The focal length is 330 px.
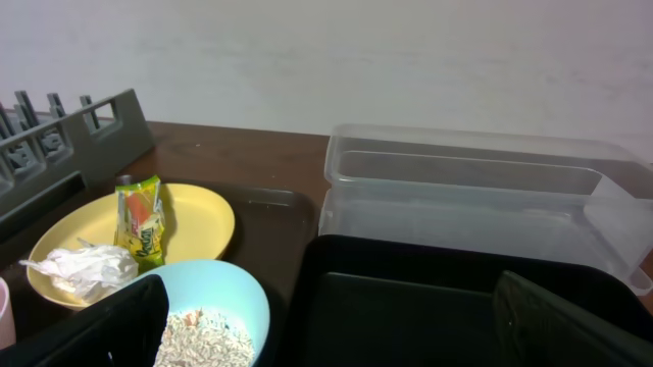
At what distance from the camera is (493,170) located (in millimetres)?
401

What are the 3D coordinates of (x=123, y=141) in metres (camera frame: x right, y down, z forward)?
(-0.295, -0.061, 0.487)

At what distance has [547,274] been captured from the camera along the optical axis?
0.949ft

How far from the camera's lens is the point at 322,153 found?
55.6 cm

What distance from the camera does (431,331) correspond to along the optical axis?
0.271 meters

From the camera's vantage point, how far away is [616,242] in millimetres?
334

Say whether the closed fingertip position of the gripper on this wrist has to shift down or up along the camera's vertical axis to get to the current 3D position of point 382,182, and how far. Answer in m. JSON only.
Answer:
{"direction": "up", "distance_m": 0.034}

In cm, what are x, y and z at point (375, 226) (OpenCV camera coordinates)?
(5.1, 4.3, 32.2)

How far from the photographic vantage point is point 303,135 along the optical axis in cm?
61.7

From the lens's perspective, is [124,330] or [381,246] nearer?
[124,330]

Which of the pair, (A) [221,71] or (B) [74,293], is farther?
(A) [221,71]

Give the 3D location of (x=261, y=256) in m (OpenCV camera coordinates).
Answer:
(-0.063, 0.076, 0.340)

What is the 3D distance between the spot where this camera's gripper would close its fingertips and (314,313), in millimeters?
203

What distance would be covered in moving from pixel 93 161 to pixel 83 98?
113 millimetres

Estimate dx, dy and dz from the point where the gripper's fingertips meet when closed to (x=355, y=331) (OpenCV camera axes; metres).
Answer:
(0.026, 0.087, 0.174)

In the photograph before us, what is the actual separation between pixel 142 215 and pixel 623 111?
724 millimetres

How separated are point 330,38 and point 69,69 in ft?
1.637

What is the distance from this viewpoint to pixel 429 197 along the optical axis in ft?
0.986

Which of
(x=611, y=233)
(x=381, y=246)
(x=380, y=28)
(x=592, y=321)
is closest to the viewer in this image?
(x=592, y=321)

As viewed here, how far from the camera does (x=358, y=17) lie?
0.518 metres

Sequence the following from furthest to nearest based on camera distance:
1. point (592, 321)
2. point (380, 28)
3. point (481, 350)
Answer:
point (380, 28), point (481, 350), point (592, 321)

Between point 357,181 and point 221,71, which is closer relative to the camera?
point 357,181

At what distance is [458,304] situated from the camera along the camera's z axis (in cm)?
29.6

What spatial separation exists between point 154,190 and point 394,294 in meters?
0.287

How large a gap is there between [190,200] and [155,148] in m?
0.203

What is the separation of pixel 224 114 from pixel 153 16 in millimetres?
196

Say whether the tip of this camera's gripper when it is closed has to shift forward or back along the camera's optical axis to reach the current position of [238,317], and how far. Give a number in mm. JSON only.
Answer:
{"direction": "forward", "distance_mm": 172}
